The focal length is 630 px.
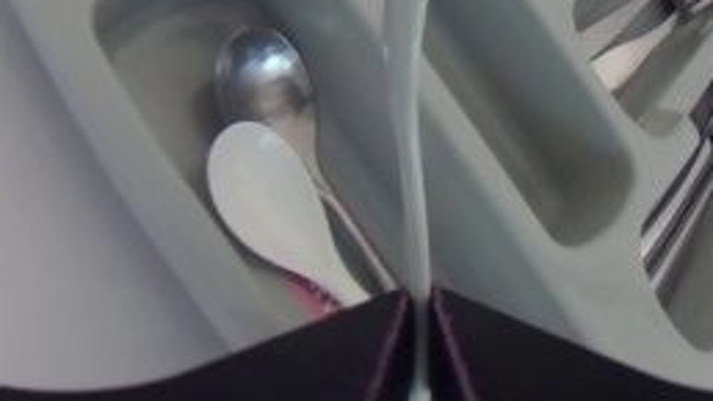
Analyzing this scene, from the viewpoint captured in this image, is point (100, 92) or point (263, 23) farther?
point (263, 23)

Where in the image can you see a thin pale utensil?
[404, 87]

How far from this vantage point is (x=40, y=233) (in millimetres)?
142

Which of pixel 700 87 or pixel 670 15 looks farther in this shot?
pixel 670 15

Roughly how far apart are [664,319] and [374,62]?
4.39 inches

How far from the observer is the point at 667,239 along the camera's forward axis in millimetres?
228

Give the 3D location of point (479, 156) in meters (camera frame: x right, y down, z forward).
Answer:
(0.030, -0.011, 0.152)

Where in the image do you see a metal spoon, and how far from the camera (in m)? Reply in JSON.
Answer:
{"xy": [261, 81], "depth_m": 0.159}

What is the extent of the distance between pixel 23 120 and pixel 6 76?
1.3 cm

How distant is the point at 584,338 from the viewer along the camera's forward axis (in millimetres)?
155

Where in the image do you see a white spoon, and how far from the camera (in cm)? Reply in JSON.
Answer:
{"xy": [272, 203], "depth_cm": 15.9}

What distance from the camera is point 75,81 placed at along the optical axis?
0.122m

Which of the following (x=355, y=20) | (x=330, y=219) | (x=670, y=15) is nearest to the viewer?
(x=355, y=20)

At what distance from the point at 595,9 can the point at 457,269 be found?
13.8cm

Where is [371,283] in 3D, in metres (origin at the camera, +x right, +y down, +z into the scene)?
(0.004, 0.023, 0.171)

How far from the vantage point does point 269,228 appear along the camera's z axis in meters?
0.158

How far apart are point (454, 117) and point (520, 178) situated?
0.046 metres

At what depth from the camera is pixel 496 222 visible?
0.153m

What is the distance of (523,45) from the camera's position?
0.572ft

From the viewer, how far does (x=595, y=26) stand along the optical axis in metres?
0.234
